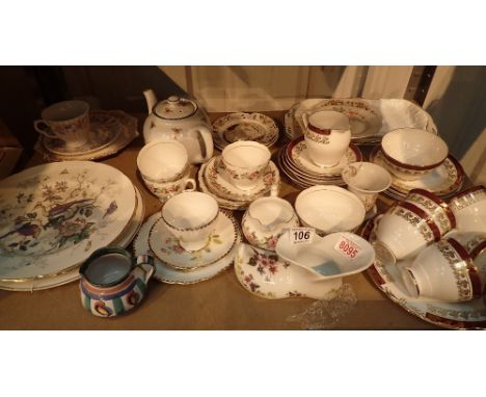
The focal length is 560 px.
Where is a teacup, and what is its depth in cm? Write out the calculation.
Pixel: (443, 273)
Endpoints: (400, 270), (480, 278)
Apparent span = √((480 − 400)² + (278 − 270)²) = 80 px
True span ≈ 10.9 cm
Depth = focal length × true span / apparent span = 560 × 10.9 / 80 = 76.3 cm
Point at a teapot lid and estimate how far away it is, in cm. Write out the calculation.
Pixel: (174, 108)
Endpoints: (152, 110), (196, 106)
Apparent span = √((196 − 152)² + (110 − 106)²) = 44 px
True span ≈ 7.7 cm
Depth = focal length × true span / apparent span = 560 × 7.7 / 44 = 98.0 cm
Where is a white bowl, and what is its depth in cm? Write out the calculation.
Pixel: (329, 209)
Endpoints: (295, 204), (363, 214)
Apparent span = √((363 − 295)² + (214 − 204)²) = 69 px
True span ≈ 11.1 cm
Depth = focal length × true span / apparent span = 560 × 11.1 / 69 = 90.1 cm
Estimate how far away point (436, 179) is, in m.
0.947
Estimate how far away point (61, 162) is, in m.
0.982
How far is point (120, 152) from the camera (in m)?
1.048
